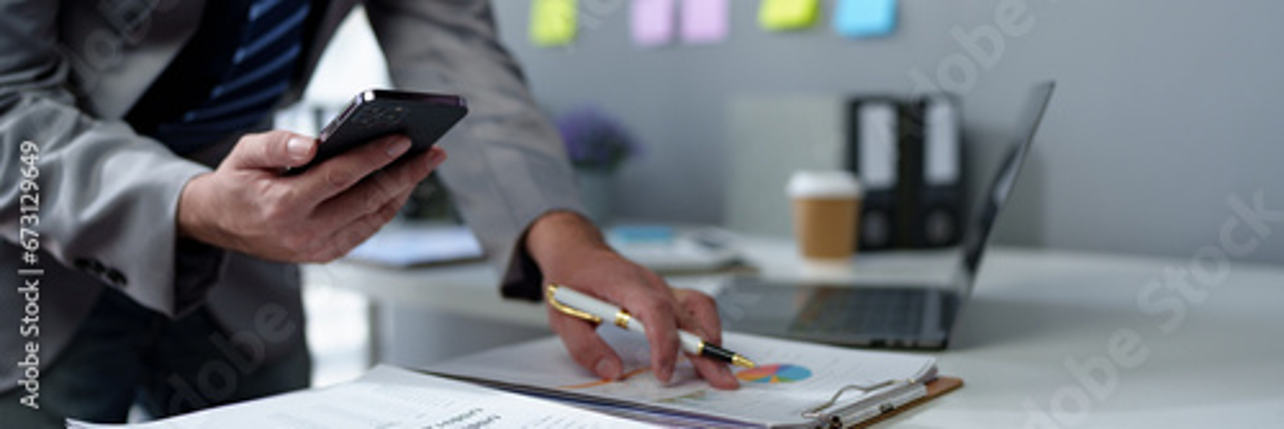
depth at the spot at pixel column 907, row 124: 5.1 feet
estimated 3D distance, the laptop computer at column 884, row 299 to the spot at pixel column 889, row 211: 1.1 feet
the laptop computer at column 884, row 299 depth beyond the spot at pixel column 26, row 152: 0.9 feet
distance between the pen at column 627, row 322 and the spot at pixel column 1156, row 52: 2.4 feet
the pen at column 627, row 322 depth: 3.1 feet
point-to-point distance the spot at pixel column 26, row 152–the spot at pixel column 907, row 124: 2.9 feet
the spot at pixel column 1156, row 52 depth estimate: 4.7 feet
